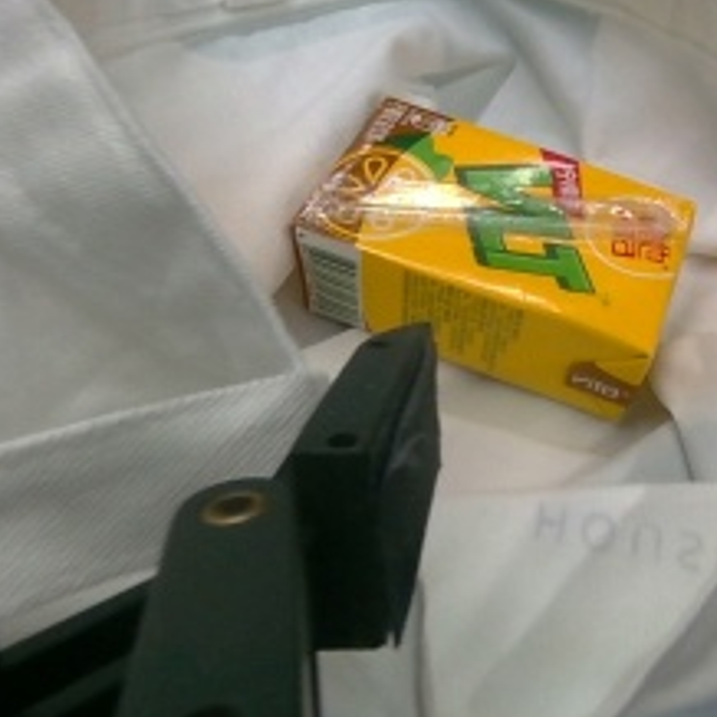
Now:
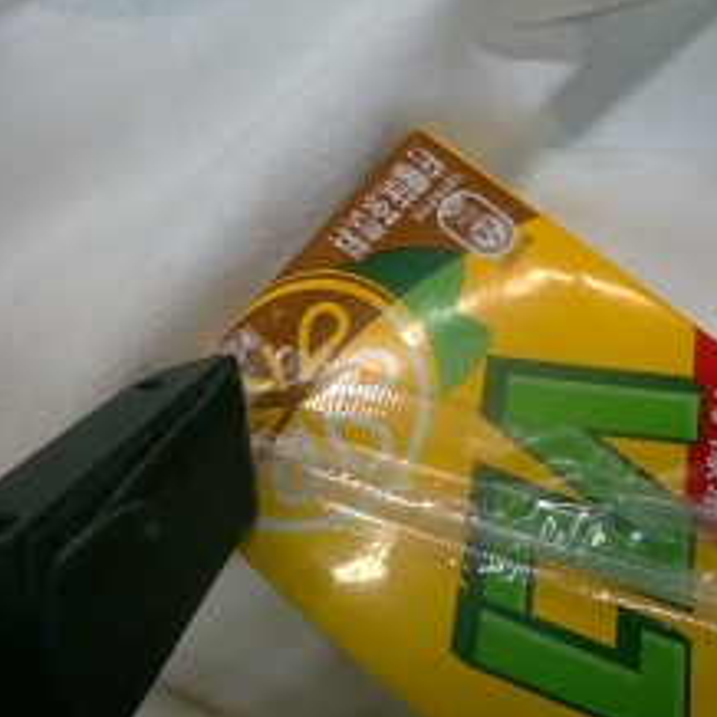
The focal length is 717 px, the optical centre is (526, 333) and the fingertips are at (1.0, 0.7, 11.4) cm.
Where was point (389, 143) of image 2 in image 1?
[378, 102]
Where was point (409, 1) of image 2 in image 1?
[368, 56]
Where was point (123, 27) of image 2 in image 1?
[227, 65]
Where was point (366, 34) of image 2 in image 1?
[351, 69]
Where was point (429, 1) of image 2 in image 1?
[375, 57]
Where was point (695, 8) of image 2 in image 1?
[489, 79]
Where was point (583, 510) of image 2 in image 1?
[515, 212]
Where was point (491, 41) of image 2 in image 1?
[405, 77]
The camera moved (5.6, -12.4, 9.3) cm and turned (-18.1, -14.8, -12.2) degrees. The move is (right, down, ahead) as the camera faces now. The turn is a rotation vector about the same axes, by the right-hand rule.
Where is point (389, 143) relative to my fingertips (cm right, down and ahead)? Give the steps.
Same point in image 1: (378, 102)
Lens distortion: small
Without the rotation = (378, 102) rotated by (18.1, 14.8, 12.2) degrees = (644, -193)
Parallax in y = -193 - 143 = -336 px
Pixels from centre = -193 - 333 = -526 px
Depth = (focal length * move down - pixels from centre * move ahead) / parallax = (717 * (-12.4) - (-526) * 9.3) / (-336) = (-8890.8 - (-4891.8)) / (-336) = -3999 / (-336) = 11.9 cm
Right of the camera = (x - centre x) * depth / focal length = (389 - 526) * 11.9 / 717 = -2.3 cm
Down from the camera = (y - centre y) * depth / focal length = (143 - 333) * 11.9 / 717 = -3.2 cm
Offset = (right, down, depth) - fingertips = (-2.3, -3.2, 11.9) - (1.0, 0.7, 11.4) = (-3.3, -3.9, 0.5) cm
Would closing now pinch that exact spot? no
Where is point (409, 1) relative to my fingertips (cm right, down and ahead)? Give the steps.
Same point in image 1: (368, 56)
Lens distortion: small
Without the rotation = (368, 56) rotated by (18.1, 14.8, 12.2) degrees = (644, -258)
Parallax in y = -258 - 1 = -259 px
Pixels from centre = -258 - 333 = -591 px
Depth = (focal length * move down - pixels from centre * move ahead) / parallax = (717 * (-12.4) - (-591) * 9.3) / (-259) = (-8890.8 - (-5496.3)) / (-259) = -3394.5 / (-259) = 13.1 cm
Right of the camera = (x - centre x) * depth / focal length = (409 - 526) * 13.1 / 717 = -2.1 cm
Down from the camera = (y - centre y) * depth / focal length = (1 - 333) * 13.1 / 717 = -6.1 cm
Offset = (right, down, depth) - fingertips = (-2.1, -6.1, 13.1) - (1.0, 0.7, 11.4) = (-3.1, -6.8, 1.7) cm
Would closing now pinch that exact spot? no
